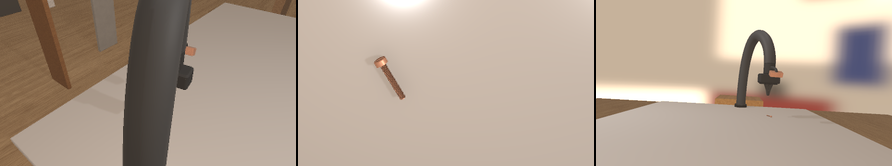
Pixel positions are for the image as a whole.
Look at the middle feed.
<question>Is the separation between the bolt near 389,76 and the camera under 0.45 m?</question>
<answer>yes</answer>
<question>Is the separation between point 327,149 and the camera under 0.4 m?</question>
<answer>yes</answer>
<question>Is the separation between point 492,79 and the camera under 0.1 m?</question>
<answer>no</answer>
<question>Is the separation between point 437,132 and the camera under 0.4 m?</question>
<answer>yes</answer>
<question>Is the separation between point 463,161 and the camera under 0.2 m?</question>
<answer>no</answer>
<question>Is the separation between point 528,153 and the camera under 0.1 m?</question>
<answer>no</answer>
